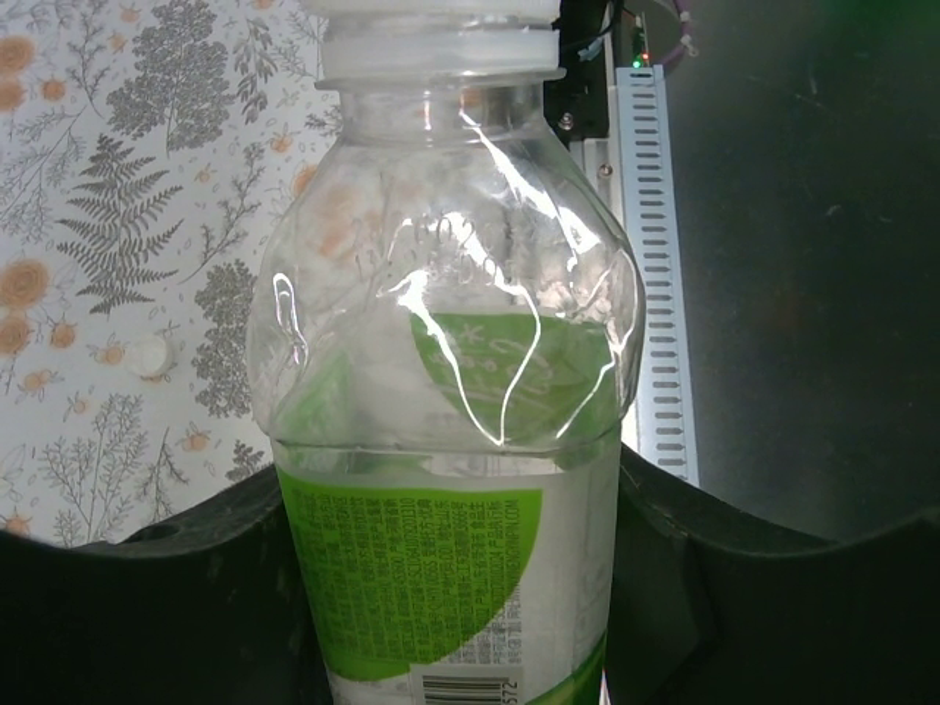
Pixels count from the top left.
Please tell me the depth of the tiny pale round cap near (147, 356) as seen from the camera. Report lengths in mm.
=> 422 mm
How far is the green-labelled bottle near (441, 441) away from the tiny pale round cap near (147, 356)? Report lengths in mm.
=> 423 mm
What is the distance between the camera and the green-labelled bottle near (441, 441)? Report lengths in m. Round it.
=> 0.07 m
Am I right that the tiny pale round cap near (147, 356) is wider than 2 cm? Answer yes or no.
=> Yes
